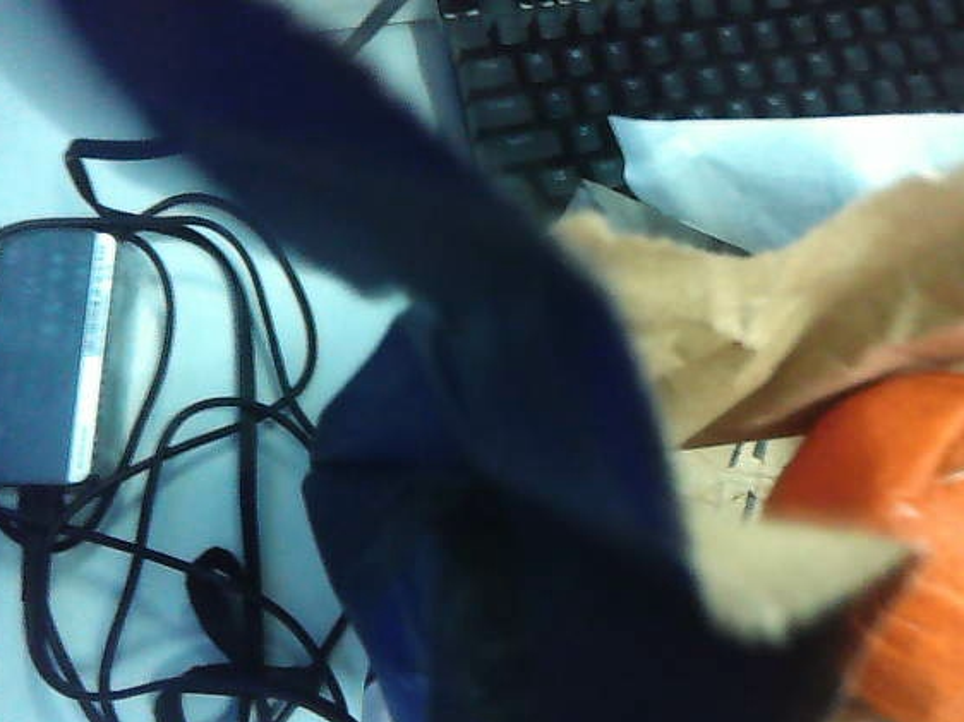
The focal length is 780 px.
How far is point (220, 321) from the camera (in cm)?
35.9
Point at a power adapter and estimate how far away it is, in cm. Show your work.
Location: (45, 361)
Edges: (28, 484), (55, 228)
Size in the image = sqrt((55 - 28)^2 + (484 - 228)^2) = 257 px
Real size ≈ 10.9 cm
Depth = focal length * real size / size in the image = 780 * 10.9 / 257 = 33.1 cm
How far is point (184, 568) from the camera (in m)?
0.312
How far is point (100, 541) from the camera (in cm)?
31.7
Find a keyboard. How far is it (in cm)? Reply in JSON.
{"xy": [748, 71], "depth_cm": 38.3}
